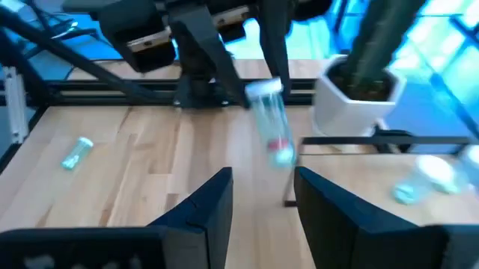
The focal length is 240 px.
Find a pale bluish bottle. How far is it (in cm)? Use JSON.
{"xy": [84, 146], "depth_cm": 46.4}
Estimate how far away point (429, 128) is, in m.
1.643
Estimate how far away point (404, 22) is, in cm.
29.1
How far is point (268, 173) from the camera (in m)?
0.454
